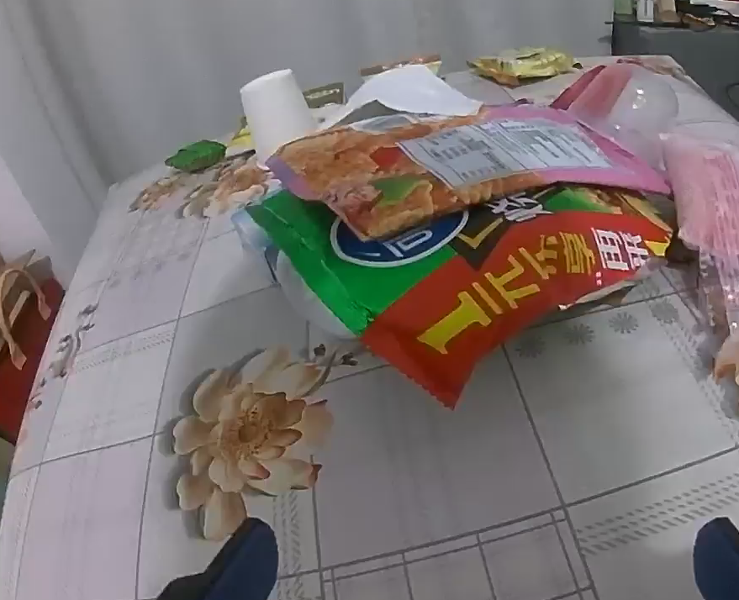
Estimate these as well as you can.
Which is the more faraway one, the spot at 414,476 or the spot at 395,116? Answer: The spot at 395,116.
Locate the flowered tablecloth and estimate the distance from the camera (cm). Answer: 564,459, 19.2 cm
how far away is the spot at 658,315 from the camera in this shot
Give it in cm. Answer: 23.3 cm.
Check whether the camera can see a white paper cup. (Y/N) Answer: Y.
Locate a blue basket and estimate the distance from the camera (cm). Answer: I can't tell, because I don't see any blue basket.
